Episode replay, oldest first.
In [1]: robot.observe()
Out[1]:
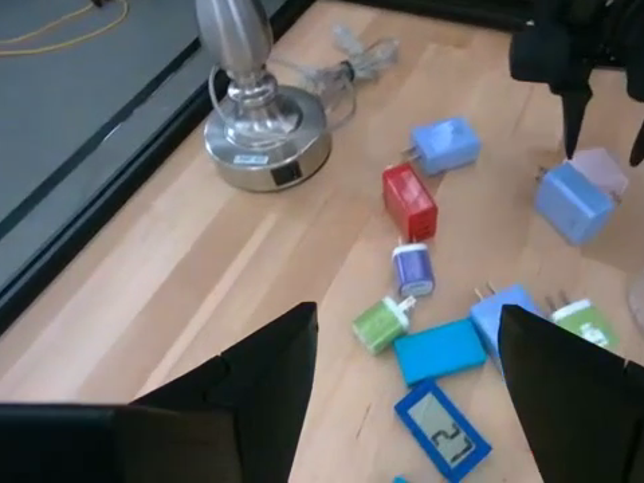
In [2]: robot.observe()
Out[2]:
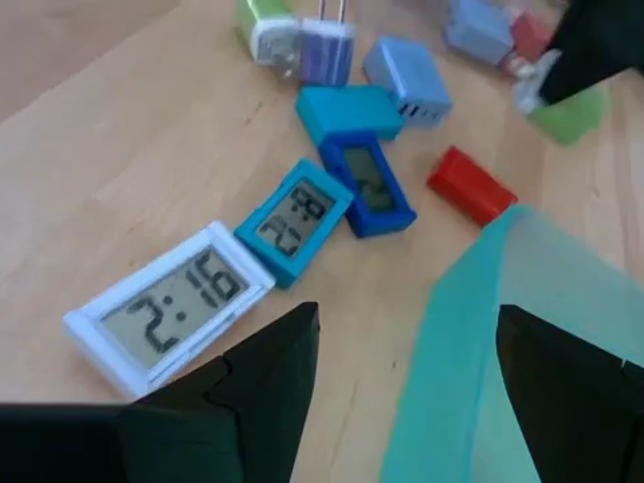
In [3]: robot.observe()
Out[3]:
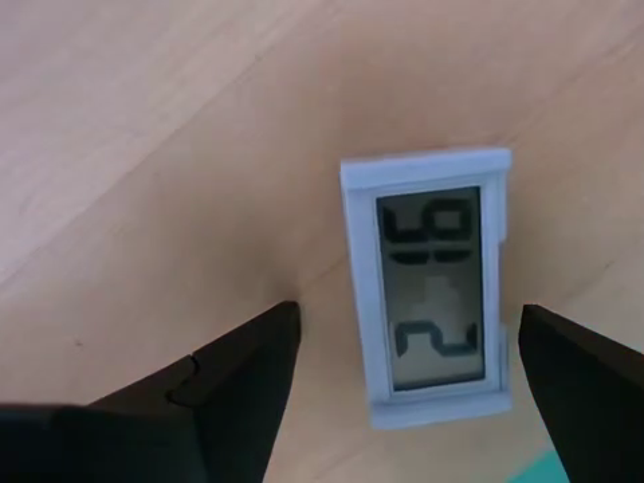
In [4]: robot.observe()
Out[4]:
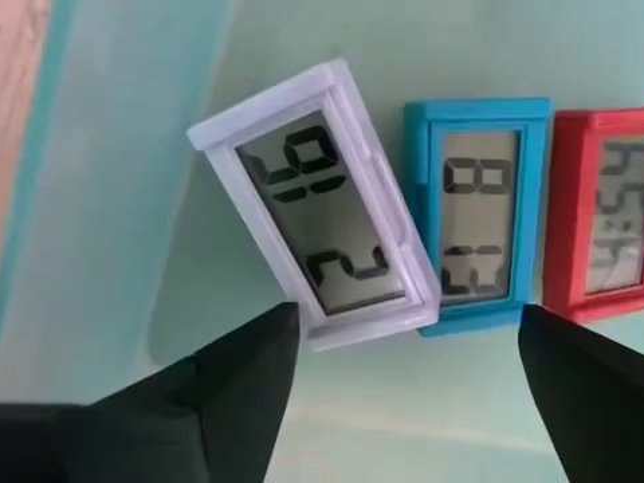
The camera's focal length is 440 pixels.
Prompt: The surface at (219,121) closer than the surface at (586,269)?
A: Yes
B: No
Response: A

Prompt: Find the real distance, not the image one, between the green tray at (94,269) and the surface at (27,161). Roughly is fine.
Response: 3 centimetres

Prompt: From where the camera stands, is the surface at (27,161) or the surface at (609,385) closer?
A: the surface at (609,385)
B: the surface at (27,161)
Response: A

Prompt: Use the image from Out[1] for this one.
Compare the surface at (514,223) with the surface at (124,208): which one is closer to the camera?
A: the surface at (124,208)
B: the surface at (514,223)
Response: B

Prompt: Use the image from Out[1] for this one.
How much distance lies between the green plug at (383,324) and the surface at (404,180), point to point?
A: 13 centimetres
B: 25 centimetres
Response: A

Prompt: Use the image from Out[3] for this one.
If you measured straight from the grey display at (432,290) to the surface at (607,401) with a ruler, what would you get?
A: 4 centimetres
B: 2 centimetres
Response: A

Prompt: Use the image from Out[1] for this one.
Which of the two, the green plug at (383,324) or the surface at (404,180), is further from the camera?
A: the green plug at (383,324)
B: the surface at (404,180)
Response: B

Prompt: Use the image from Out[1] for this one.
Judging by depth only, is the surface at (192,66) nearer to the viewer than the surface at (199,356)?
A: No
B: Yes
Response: A

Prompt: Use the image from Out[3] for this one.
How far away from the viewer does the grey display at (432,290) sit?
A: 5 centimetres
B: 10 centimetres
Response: B

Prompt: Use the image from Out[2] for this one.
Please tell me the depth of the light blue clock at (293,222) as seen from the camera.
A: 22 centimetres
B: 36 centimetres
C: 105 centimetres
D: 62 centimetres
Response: A

